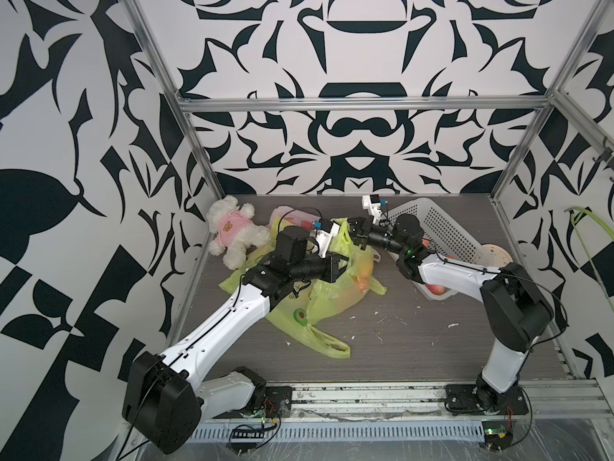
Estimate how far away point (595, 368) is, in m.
0.786
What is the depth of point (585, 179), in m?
0.821
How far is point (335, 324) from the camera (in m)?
0.890
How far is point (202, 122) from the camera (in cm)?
100.8
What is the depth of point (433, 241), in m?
1.077
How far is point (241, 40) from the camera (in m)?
0.811
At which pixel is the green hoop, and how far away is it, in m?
(592, 215), 0.742 m
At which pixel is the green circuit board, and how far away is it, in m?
(495, 432), 0.715 m
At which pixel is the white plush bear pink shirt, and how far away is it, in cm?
(235, 227), 100.4 cm
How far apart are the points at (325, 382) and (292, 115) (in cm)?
83.7
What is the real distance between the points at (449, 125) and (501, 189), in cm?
39.3
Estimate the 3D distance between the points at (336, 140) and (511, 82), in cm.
59.2
